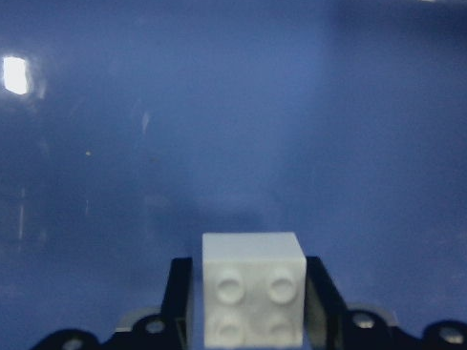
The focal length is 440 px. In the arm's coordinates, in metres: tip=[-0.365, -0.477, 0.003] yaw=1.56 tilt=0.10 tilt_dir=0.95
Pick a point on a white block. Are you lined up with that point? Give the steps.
White block: pixel (253, 271)
Going straight down, the gripper lands at: (245, 284)
Gap right in the image ≈ 0.000 m
Gap up in the image ≈ 0.014 m
Image right, in the arm's axes = (cos(yaw), sin(yaw)) = (cos(1.56), sin(1.56)) = (0.011, 1.000)
Image up, in the arm's axes = (-sin(yaw), cos(yaw)) = (-1.000, 0.011)
Move = gap right · image right + gap up · image up = 0.000 · (0.011, 1.000) + 0.014 · (-1.000, 0.011) = (-0.014, 0.000) m
New position = tip + move = (-0.365, -0.477) + (-0.014, 0.000) = (-0.379, -0.477) m
Distance to move = √((-0.014)² + 0.000²) = 0.014 m
Lined up (within 0.02 m)? 0.014 < 0.02, so yes
